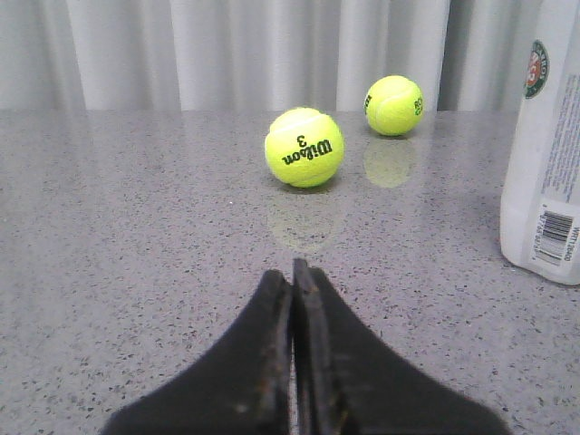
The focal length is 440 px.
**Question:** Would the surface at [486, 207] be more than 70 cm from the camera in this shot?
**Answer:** no

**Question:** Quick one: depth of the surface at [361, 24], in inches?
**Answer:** ~23.8 in

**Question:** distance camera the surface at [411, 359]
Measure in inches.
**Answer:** ~8.1 in

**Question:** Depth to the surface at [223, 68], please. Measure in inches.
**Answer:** ~26.0 in

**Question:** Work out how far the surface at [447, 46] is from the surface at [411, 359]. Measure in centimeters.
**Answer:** ~54.9 cm

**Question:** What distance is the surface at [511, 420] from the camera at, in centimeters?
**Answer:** ~17.7 cm

